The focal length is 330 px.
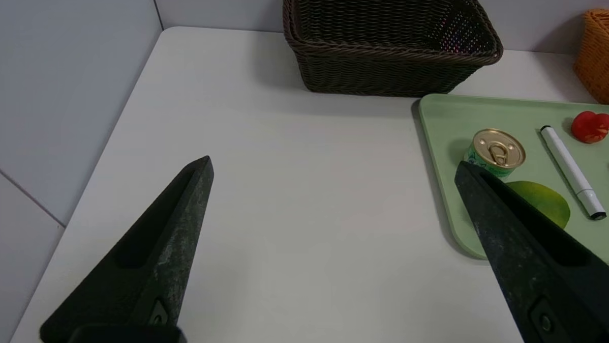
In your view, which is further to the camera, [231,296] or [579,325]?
[231,296]

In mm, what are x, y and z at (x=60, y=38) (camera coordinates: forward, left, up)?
(343, 254, 138)

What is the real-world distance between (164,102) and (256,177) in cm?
18.6

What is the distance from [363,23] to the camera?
22.40 inches

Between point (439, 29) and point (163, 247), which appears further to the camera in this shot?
point (439, 29)

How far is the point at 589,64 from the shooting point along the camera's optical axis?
55.6 centimetres

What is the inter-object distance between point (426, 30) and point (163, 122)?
472 millimetres

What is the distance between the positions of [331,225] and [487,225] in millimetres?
266

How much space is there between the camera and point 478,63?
418 mm

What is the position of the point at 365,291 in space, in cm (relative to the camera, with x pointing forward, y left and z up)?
(32.2, -6.1, -11.9)

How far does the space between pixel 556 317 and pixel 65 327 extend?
4.11 inches

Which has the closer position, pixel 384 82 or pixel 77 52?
pixel 77 52

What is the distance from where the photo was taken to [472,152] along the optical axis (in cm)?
40.8

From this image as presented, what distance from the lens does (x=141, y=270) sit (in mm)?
74

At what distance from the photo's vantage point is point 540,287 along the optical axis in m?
0.078

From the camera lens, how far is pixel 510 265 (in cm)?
9.1

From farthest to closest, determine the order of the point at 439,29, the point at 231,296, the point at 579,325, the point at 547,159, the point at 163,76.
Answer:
the point at 439,29, the point at 163,76, the point at 547,159, the point at 231,296, the point at 579,325

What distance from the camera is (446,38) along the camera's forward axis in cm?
54.6

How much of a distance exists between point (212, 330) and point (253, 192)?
0.151 metres

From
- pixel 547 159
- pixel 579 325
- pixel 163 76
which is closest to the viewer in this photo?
pixel 579 325

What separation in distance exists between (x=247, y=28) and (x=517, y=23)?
1.581 ft

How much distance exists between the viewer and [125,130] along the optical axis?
42.6 centimetres

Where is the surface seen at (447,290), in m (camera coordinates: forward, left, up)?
(0.328, -0.146, -0.121)
